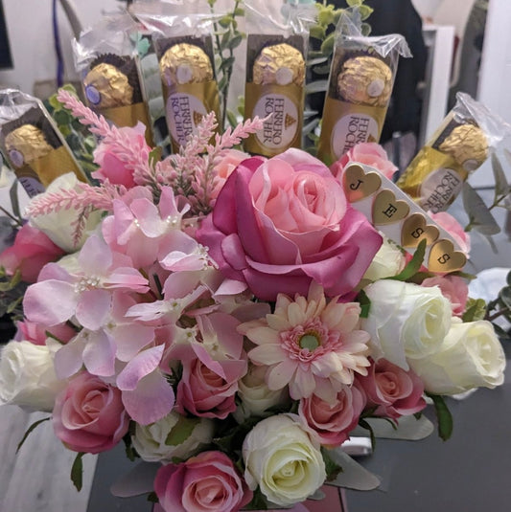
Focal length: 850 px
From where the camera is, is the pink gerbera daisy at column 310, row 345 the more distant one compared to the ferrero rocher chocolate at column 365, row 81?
No.
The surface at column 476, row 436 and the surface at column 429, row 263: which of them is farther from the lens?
Comparing the surface at column 476, row 436 with the surface at column 429, row 263, the object at greater depth is the surface at column 476, row 436.
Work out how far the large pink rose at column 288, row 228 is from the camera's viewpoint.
Measured from the camera, the large pink rose at column 288, row 228 is 41.8 cm away.
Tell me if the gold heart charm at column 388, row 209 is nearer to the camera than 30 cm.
No.
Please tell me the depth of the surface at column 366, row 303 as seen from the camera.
The camera sees the surface at column 366, row 303 at a depth of 43.7 cm.
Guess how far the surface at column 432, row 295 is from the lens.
The estimated depth of the surface at column 432, row 295 from the camera is 42.3 cm.
